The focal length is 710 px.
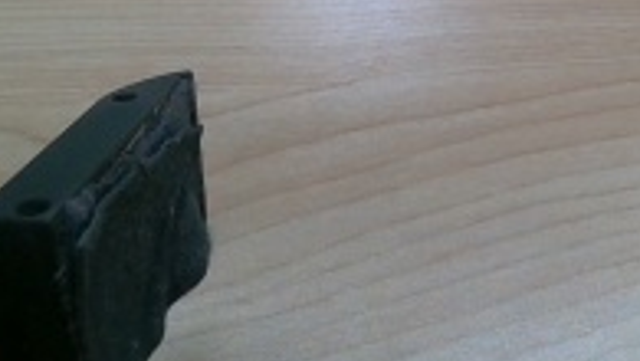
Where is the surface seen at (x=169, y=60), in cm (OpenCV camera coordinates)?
(-3.4, -2.8, 16.7)

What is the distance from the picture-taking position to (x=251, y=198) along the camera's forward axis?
14.7cm

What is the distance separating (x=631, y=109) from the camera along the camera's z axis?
170mm

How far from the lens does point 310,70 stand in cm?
16.8

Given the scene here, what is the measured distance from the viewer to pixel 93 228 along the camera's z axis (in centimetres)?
7.2

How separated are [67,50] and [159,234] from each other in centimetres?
9.3

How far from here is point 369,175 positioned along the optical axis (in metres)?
0.152

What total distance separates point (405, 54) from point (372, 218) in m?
0.049

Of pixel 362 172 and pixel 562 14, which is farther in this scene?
pixel 562 14

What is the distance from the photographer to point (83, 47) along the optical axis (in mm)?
167

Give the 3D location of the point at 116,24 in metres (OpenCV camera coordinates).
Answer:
(-0.048, -0.037, 0.172)

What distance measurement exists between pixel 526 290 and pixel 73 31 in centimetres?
11.7

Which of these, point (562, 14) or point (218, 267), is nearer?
point (218, 267)

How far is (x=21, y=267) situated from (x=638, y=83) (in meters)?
0.156

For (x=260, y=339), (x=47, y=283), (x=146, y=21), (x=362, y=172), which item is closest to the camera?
(x=47, y=283)

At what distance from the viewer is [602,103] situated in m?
0.170

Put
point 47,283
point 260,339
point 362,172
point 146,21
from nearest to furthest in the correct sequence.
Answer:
point 47,283 → point 260,339 → point 362,172 → point 146,21

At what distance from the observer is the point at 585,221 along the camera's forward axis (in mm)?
150

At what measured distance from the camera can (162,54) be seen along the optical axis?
0.551 ft

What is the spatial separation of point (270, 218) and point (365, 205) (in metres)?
0.020

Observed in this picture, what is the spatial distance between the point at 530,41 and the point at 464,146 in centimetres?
4.3

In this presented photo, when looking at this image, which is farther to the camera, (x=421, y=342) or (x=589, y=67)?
(x=589, y=67)

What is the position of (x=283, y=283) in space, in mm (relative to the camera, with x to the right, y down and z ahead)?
(-6, 19, 137)
